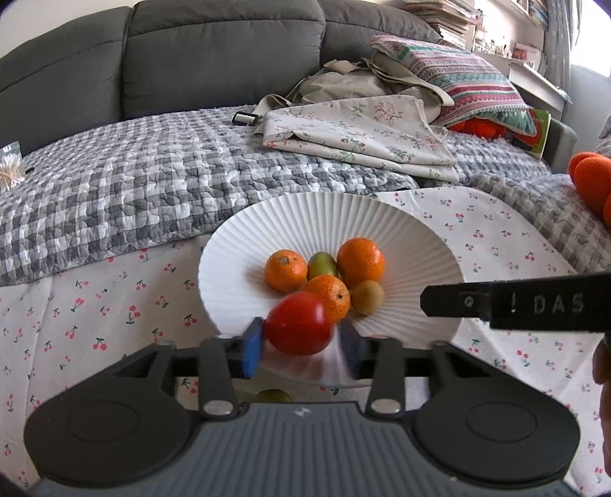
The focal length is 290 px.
Please compare the point at <327, 198> and the point at <349, 179> and say which is nearer to the camera.
the point at <327, 198>
I'd like to know which is nearer the camera: the point at <312, 331> or the point at <451, 237>.
the point at <312, 331>
What's the distance from my viewpoint to the point at <152, 385> in m?
about 0.064 metres
